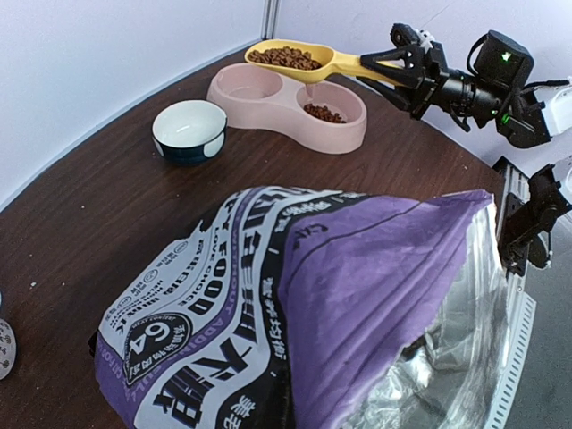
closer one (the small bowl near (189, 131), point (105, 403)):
Point (105, 403)
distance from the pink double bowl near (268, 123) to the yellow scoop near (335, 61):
192 mm
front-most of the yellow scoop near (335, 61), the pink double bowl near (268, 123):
The yellow scoop
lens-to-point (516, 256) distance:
441 mm
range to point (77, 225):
361 mm
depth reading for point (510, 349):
359 mm
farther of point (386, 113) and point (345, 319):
Point (386, 113)
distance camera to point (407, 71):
312 mm
